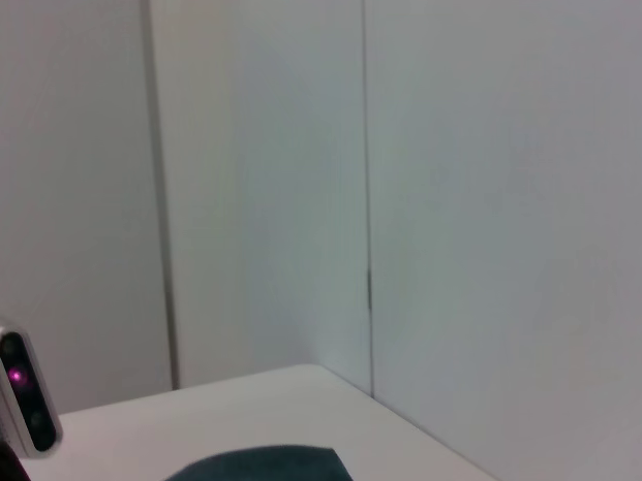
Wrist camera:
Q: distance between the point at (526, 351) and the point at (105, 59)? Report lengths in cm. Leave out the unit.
109.4
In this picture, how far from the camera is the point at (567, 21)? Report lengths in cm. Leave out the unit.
43.5
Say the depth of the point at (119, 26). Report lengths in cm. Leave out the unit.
128.4
